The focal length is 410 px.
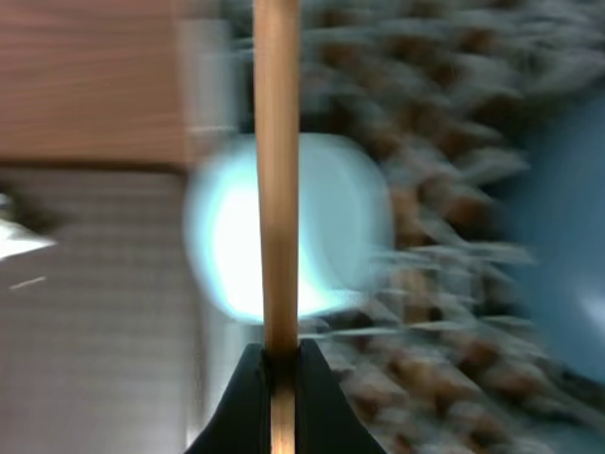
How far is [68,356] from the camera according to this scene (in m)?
0.32

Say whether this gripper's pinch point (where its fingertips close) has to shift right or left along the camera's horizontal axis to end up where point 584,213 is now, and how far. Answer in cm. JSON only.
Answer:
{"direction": "right", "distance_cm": 15.3}

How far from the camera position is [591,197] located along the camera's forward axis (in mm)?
221

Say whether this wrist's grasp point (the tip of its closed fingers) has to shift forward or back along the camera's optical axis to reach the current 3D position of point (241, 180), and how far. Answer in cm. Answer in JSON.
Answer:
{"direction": "forward", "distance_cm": 11.5}

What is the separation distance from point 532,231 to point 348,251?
103 millimetres

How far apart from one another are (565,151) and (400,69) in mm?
136

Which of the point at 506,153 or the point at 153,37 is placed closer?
the point at 506,153

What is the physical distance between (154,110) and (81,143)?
67mm

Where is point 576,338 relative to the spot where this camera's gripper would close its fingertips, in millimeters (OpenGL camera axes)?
(154, -27, -134)

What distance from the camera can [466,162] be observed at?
12.23 inches

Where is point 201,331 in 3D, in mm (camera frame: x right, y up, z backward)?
(-80, -81, -317)

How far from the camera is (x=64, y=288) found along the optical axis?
322mm

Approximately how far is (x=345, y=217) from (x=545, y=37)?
0.734 ft

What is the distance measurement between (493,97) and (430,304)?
0.16 m

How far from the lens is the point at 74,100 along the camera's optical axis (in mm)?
332

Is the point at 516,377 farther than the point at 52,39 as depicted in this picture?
No

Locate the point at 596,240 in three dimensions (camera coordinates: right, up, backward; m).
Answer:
(0.154, -0.007, -0.219)

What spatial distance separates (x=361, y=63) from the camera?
318mm

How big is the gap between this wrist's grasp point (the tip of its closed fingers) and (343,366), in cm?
22.6

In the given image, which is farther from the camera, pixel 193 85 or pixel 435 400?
pixel 193 85

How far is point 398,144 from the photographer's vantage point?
315mm

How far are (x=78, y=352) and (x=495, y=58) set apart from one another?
397 mm

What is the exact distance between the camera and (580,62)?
30.6 centimetres

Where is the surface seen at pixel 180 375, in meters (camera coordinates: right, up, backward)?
(-0.095, -0.116, -0.316)

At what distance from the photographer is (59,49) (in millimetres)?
335
